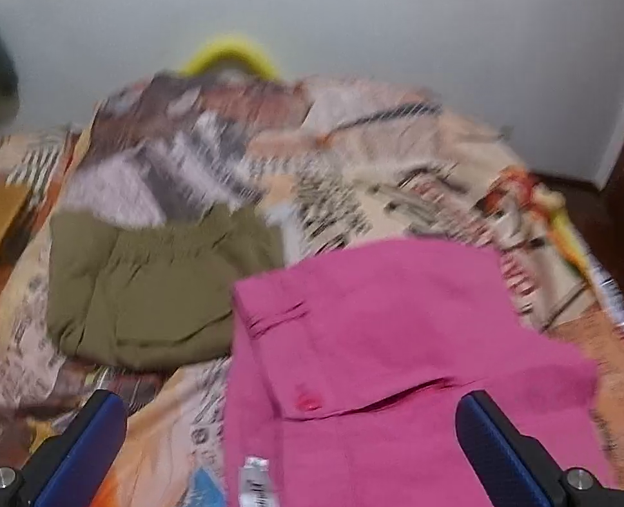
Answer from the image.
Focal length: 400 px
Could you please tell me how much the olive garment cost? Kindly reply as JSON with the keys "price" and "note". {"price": null, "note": "The price can't be told from the photo."}
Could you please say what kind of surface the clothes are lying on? A colourful printed fabric cover
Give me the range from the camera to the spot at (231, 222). About 44.6 centimetres.
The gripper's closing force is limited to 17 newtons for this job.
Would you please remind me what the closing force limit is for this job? The closing force limit is 17 newtons.
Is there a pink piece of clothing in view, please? Yes, there is a pink piece of clothing in view.
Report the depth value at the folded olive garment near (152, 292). 38.4 centimetres, roughly.
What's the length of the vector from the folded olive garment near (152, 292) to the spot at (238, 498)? The distance is about 25.4 centimetres.
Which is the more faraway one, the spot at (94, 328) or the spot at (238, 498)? That's the spot at (94, 328).
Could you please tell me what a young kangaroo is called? A joey
